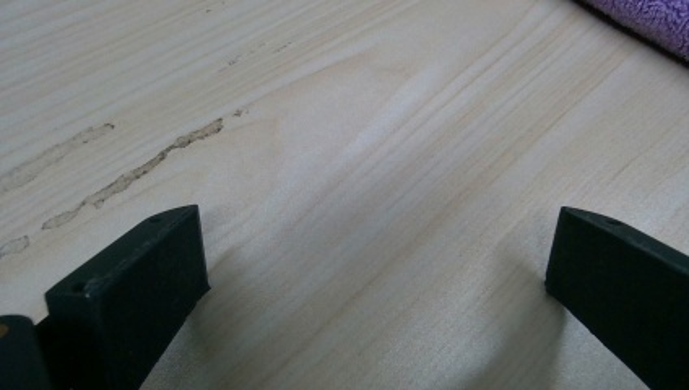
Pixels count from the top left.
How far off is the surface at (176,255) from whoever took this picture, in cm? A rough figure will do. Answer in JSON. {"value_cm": 7}
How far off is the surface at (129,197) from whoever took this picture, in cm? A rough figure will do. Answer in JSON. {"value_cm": 11}
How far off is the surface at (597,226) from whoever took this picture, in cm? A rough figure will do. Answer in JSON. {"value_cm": 7}
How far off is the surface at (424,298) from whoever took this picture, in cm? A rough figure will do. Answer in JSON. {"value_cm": 9}
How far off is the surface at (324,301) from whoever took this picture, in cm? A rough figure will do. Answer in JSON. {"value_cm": 9}
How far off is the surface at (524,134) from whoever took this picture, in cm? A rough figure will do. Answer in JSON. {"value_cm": 12}
